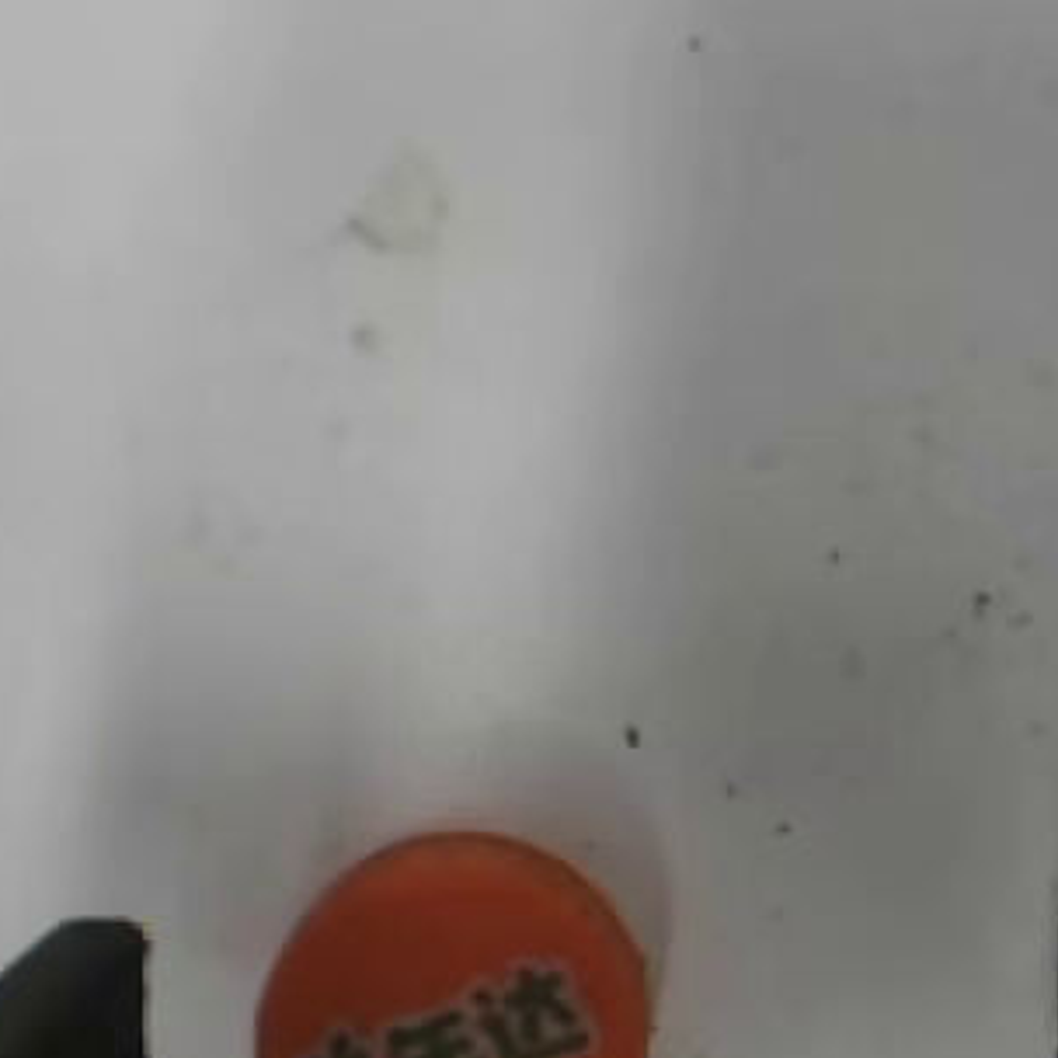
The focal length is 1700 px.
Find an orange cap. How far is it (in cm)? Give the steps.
Position in the image: (457, 993)
Endpoints: (259, 1038), (645, 1038)
Apparent span = 645 − 259 = 386 px
Physical span ≈ 2.8 cm
Distance from the camera = focal length × physical span / apparent span = 1700 × 2.8 / 386 = 12.3 cm
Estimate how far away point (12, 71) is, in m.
0.137
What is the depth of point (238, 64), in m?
0.136
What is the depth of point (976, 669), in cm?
13.8
